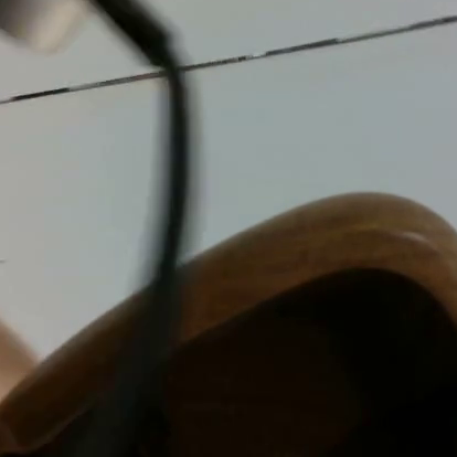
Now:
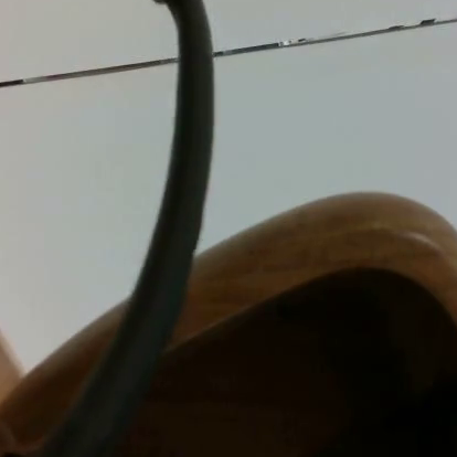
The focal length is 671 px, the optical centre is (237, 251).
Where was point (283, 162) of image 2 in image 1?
[314, 163]
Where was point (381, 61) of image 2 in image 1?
[407, 62]
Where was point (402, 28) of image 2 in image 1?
[427, 29]
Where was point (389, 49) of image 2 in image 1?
[415, 50]
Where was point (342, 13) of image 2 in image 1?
[368, 17]
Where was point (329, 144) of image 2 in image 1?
[358, 144]
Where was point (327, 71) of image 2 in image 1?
[355, 73]
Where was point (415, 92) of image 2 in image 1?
[442, 91]
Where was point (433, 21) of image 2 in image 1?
out of view
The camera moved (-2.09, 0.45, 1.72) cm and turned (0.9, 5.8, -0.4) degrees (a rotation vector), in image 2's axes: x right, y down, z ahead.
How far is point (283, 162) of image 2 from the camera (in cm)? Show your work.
Same point in image 1: (314, 163)
Lens distortion: small
With the camera's turn undone = (314, 163) rotated by (-0.9, -5.8, 0.4) degrees = (246, 175)
Parallax in x = 246 − 283 = -37 px
Pixels from centre = 246 − 237 = 9 px
Depth = (focal length × move right − pixels from centre × move ahead) / parallax = (671 × (-2.09) − 9 × 1.72) / (-37) = (-1402.39 − 15.48) / (-37) = -1417.87 / (-37) = 38.3 cm
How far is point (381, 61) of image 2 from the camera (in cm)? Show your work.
Same point in image 1: (407, 62)
Lens distortion: small
With the camera's turn undone = (407, 62) rotated by (-0.9, -5.8, 0.4) degrees = (337, 78)
Parallax in x = 337 − 381 = -44 px
Pixels from centre = 337 − 237 = 100 px
Depth = (focal length × move right − pixels from centre × move ahead) / parallax = (671 × (-2.09) − 100 × 1.72) / (-44) = (-1402.39 − 172) / (-44) = -1574.39 / (-44) = 35.8 cm
